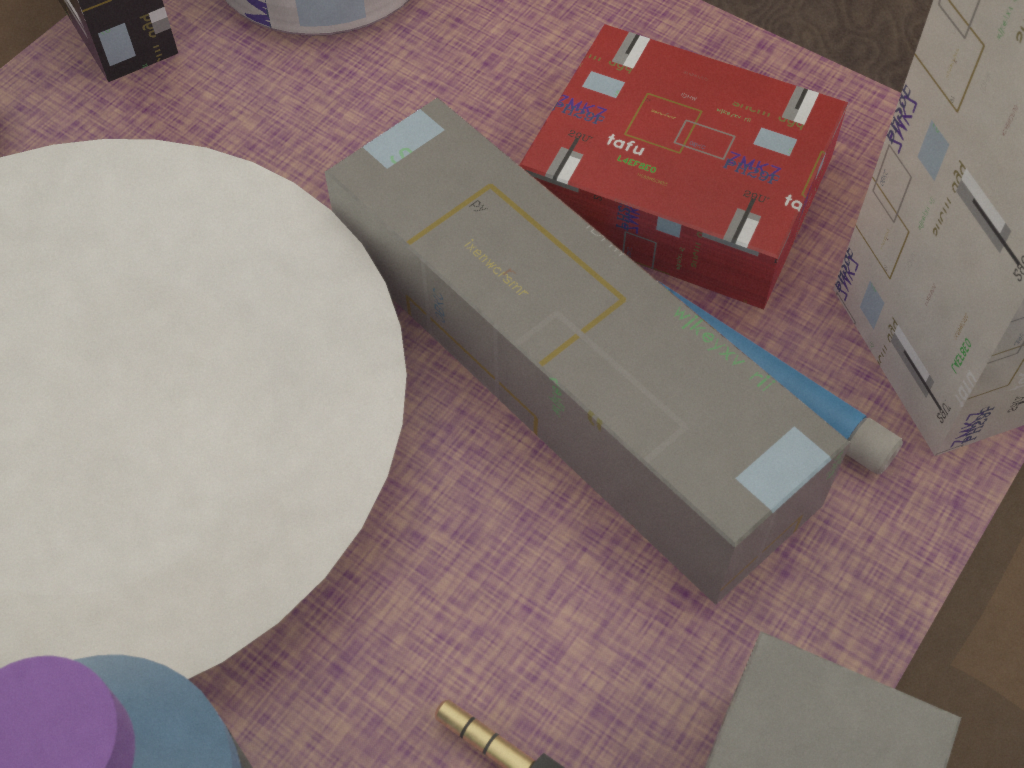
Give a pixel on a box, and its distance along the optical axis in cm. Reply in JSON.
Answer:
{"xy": [687, 160], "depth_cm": 42.2}

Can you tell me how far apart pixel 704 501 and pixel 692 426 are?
23mm

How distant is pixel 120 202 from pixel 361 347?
0.103m

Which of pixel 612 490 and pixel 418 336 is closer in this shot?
pixel 612 490

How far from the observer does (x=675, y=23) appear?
49.5cm

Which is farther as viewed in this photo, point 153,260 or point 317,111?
point 317,111

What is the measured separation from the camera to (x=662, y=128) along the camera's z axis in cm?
42.9

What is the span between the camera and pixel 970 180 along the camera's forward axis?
0.333 m

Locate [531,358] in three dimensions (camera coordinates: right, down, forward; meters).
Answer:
(0.005, -0.007, 0.369)

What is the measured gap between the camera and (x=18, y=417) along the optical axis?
402mm

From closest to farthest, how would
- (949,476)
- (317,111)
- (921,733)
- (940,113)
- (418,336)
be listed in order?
(921,733) < (940,113) < (949,476) < (418,336) < (317,111)

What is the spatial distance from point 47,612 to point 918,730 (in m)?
0.233

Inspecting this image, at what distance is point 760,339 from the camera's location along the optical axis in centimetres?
42.0

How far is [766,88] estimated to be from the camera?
0.438 m

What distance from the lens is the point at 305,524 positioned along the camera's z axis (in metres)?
0.370

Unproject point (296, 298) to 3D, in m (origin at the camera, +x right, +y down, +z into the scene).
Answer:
(-0.068, -0.027, 0.416)

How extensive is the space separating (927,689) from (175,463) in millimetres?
225

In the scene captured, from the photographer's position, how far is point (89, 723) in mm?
234
